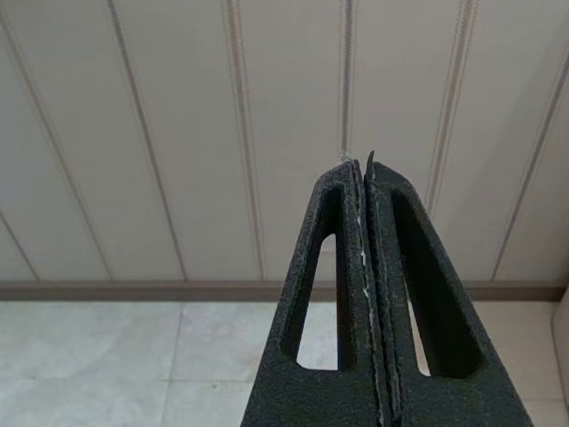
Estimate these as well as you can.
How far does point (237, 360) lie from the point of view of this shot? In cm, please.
94.8 cm
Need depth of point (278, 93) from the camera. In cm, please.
72.0 cm
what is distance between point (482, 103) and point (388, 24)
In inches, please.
6.2 in
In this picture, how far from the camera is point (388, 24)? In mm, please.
647 mm
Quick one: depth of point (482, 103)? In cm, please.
71.7 cm
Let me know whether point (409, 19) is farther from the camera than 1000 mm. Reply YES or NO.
NO
